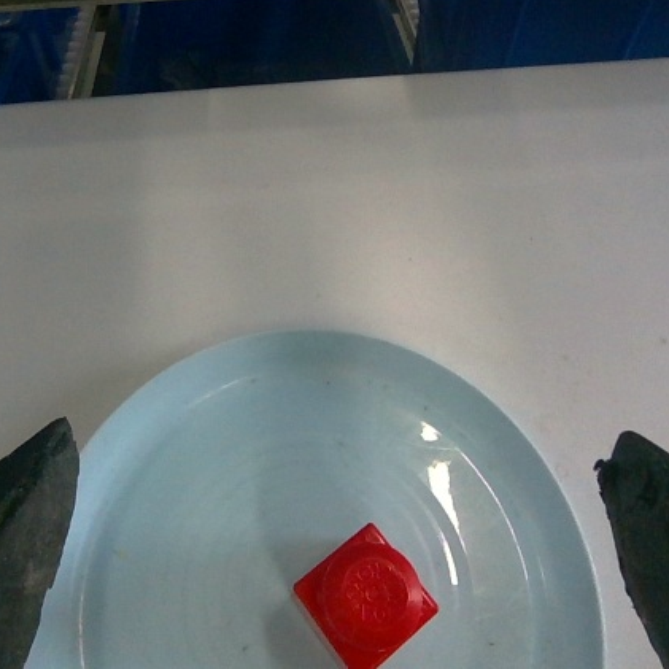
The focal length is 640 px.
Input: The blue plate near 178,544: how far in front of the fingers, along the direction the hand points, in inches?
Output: 2.9
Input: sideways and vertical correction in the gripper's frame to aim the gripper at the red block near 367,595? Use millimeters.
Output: 13 to the right, then 78 down
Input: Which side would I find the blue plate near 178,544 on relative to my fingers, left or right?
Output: left
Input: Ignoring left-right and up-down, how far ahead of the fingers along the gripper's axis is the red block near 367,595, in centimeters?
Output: 2.9
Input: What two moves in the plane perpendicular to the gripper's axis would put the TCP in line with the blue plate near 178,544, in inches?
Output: 1.8 to the left, then 4.5 down
